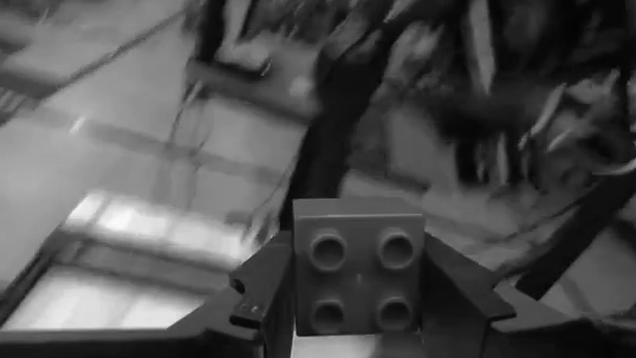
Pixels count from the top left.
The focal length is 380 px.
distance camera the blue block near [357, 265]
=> Estimated at 9.0 centimeters.
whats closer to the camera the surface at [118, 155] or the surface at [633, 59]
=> Closer: the surface at [633, 59]
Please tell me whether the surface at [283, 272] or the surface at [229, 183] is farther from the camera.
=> The surface at [229, 183].
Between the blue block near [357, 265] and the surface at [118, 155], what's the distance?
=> About 235.4 centimeters apart.
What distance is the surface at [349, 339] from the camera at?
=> 61.6 centimeters from the camera.
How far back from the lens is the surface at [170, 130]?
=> I'd estimate 252.0 centimeters.
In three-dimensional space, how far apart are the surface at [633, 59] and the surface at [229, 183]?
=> roughly 220.1 centimeters
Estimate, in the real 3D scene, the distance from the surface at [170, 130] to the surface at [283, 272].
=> About 264.9 centimeters.
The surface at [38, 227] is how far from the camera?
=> About 158.6 centimeters from the camera.
